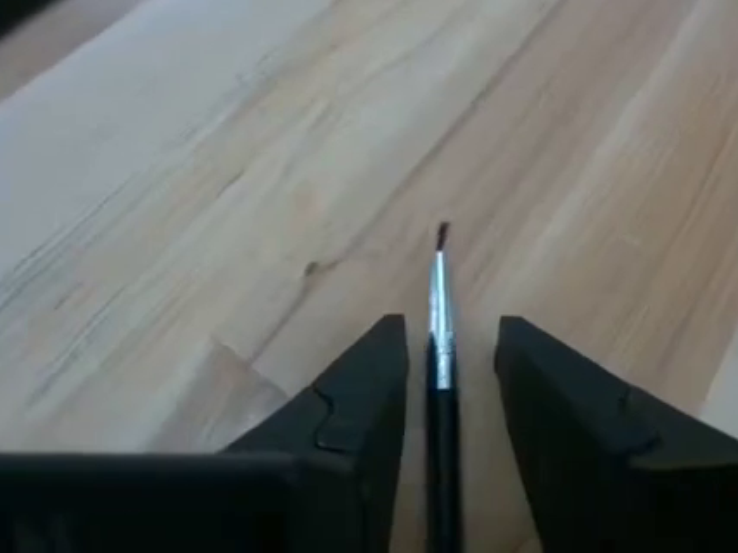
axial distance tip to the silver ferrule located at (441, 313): 6 mm
